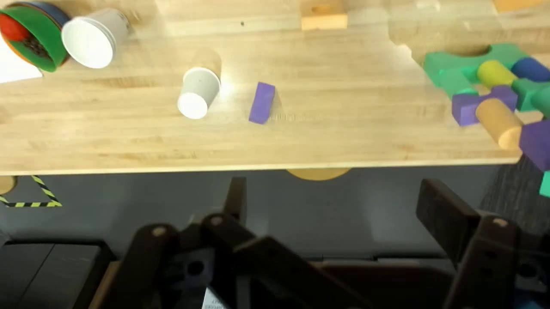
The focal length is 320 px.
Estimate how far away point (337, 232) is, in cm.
256.6
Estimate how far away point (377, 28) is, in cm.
59.4
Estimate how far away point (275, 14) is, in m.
0.584
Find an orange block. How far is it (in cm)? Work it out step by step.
Pixel: (323, 12)
Opposite edges: (301, 16), (347, 13)
Size in the image = √((347 - 301)² + (16 - 13)²) = 46 px
Real size ≈ 7.4 cm
Distance from the camera = focal length × real size / size in the image = 320 × 7.4 / 46 = 51.5 cm
